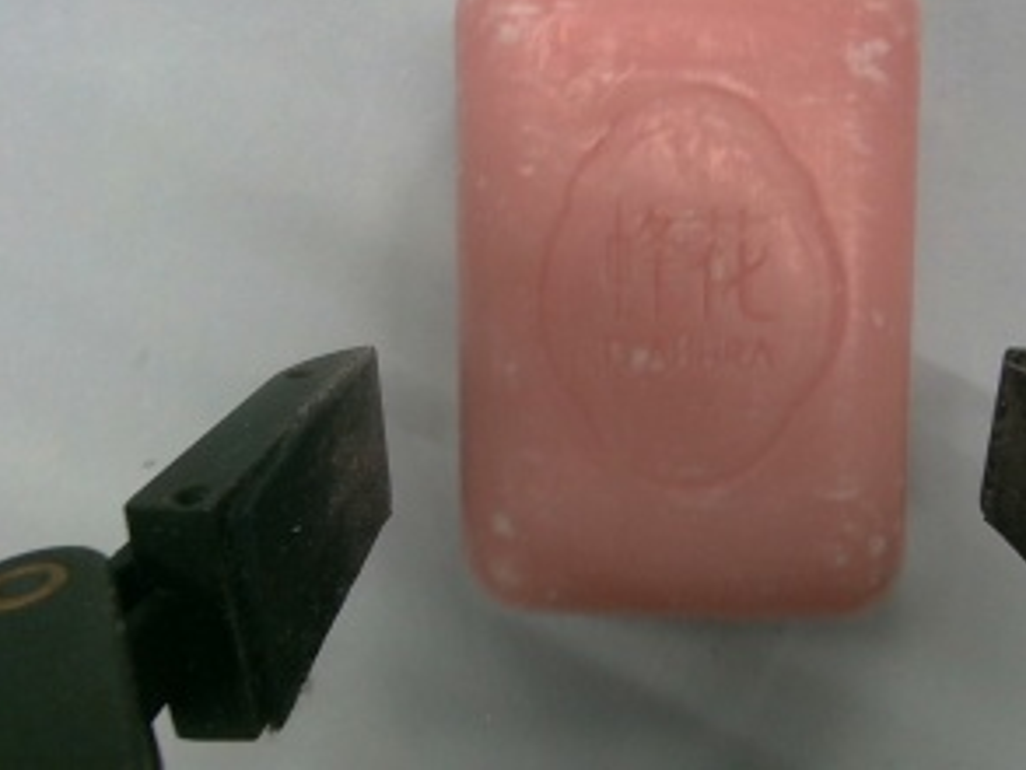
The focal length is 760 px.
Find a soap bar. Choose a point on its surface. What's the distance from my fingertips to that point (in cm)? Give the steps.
Where the fingertips would meet: pixel (685, 408), depth ≈ 11.2 cm
Soap bar: pixel (684, 78), depth ≈ 7.9 cm
Forward = object depth - fingertip depth = 7.9 - 11.2 = -3.3 cm
Right of the fingertips ≈ -0.3 cm
Down from the fingertips ≈ -3.7 cm
Straight-line distance = √(forward² + right² + down²) = √((-3.3)² + (-0.3)² + (-3.7)²) = 5.0 cm
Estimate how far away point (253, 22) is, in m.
0.106
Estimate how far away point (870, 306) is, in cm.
8.2
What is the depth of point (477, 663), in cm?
11.3
